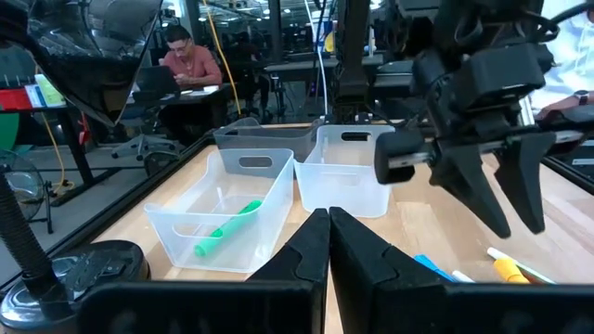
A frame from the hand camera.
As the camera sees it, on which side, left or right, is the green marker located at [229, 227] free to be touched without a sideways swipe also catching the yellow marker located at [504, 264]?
Left.
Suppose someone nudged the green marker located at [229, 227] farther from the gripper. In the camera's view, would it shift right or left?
Left.
